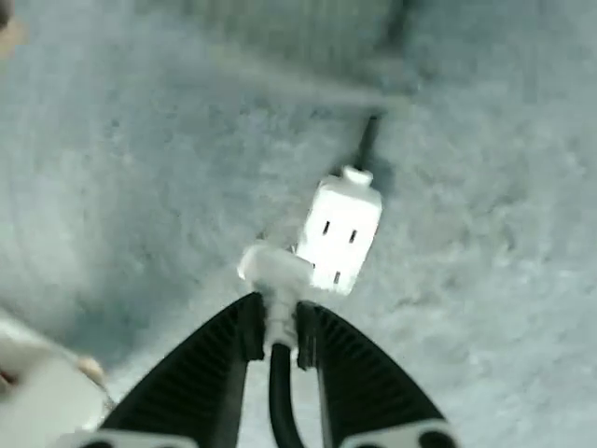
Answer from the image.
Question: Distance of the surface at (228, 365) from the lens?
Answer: 3.8 inches

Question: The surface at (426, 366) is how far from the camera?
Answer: 9.4 inches

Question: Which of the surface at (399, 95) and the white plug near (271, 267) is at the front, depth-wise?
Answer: The white plug near (271, 267)

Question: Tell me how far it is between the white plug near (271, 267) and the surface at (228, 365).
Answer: 1.7 inches

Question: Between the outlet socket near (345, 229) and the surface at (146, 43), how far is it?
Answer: 4.4 inches

